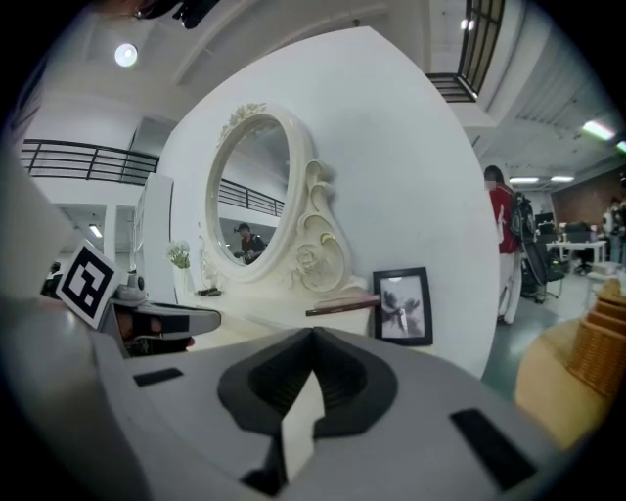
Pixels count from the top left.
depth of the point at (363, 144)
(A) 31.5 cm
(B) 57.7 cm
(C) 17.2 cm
(A) 31.5 cm
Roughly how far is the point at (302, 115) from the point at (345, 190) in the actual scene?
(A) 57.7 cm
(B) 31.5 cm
(B) 31.5 cm
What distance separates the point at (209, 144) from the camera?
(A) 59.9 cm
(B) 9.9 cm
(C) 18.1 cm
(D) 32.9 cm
(A) 59.9 cm
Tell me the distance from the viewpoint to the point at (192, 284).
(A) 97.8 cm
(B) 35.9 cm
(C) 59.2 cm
(C) 59.2 cm
